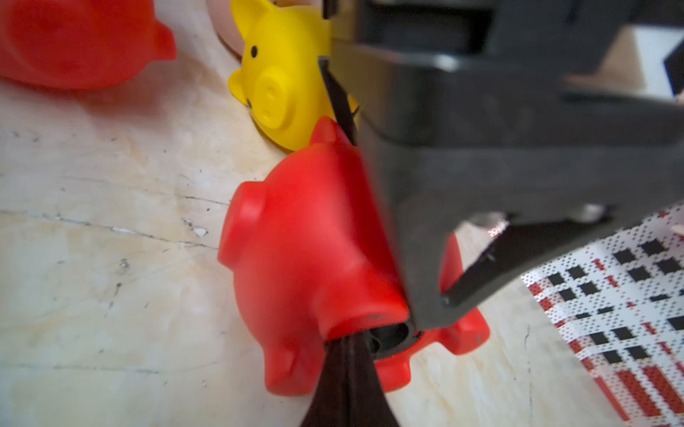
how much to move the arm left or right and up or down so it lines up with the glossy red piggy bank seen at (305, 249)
Left: 0.6 inches, up: 1.5 inches.
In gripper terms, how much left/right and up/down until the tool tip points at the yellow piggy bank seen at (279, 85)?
Left: 1.8 inches, up: 3.4 inches.
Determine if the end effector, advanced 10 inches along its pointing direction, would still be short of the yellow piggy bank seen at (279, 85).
No.
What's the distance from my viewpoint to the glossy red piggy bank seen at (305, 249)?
Approx. 3.3 inches.
